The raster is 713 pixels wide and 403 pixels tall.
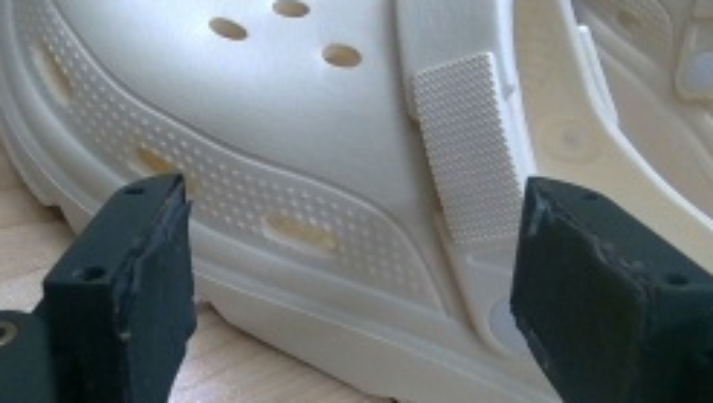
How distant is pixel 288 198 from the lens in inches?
5.79

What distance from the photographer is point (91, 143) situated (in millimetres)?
151

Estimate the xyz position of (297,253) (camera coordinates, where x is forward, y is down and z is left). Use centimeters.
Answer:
(15.3, 1.3, 1.5)

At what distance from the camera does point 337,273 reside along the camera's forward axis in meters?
0.154

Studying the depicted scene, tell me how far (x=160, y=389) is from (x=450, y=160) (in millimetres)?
74

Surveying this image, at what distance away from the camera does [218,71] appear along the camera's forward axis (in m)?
0.145

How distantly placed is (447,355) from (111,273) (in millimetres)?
103

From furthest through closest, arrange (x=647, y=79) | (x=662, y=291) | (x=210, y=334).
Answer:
(x=647, y=79), (x=210, y=334), (x=662, y=291)

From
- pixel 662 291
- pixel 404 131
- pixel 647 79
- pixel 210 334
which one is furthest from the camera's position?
pixel 647 79

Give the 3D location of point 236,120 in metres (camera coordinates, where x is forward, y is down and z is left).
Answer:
(0.144, -0.018, 0.028)

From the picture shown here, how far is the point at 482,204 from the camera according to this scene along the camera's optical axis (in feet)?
0.430

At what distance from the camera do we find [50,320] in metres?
0.072

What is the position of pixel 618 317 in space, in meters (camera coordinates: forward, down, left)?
(0.081, 0.015, -0.033)

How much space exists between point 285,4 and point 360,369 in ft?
0.318

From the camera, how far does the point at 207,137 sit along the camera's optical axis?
14.4cm

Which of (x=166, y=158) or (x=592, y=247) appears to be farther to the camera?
(x=166, y=158)

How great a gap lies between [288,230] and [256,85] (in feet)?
0.114

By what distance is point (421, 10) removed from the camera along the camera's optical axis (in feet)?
0.476

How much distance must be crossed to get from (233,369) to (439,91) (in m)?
0.088

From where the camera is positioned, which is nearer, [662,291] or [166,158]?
[662,291]

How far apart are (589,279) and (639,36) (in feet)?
0.824

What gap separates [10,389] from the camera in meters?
0.060
